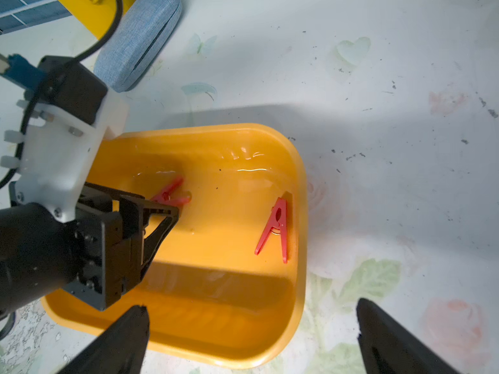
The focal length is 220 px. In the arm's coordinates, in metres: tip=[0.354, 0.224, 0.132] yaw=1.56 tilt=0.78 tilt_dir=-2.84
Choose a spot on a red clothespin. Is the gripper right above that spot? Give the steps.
Red clothespin: pixel (276, 222)
Where the gripper would land: (283, 281)
Gap right in the image ≈ -0.003 m
Gap up in the image ≈ 0.050 m
Image right, in the arm's axes = (cos(yaw), sin(yaw)) = (cos(1.56), sin(1.56)) = (0.011, 1.000)
Image up, in the arm's axes = (-sin(yaw), cos(yaw)) = (-1.000, 0.011)
Move = gap right * image right + gap up * image up = -0.003 * (0.011, 1.000) + 0.050 * (-1.000, 0.011) = (-0.050, -0.002) m
New position = tip + move = (0.354, 0.224) + (-0.050, -0.002) = (0.304, 0.222) m
Length of the move = sqrt((-0.050)^2 + (-0.002)^2) = 0.050 m
Lined up (within 0.02 m)? 0.050 >= 0.02, so no
